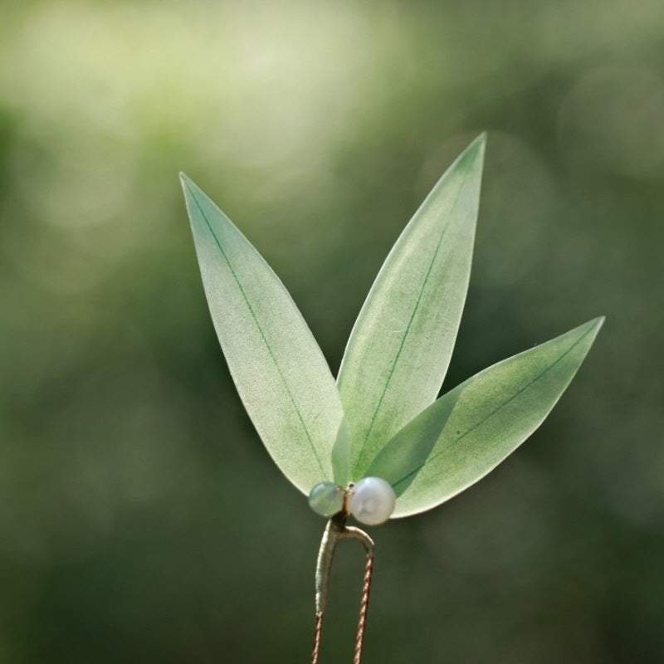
Give the true size of the green leaf at (412, 314) along its longest axis. Use a full sentence.
Judging from the image, the green leaf at (412, 314) is about 5.7 cm long.
What's the green leaf at (412, 314)'s width? Use a full sentence.
The breadth of the green leaf at (412, 314) is about 1.5 cm.
I'm wondering how far the green leaf at (412, 314) is from the white pearl bead at (372, 500). Use a full sentence.
Taking depth into account, the white pearl bead at (372, 500) and the green leaf at (412, 314) are 3.1 cm apart.
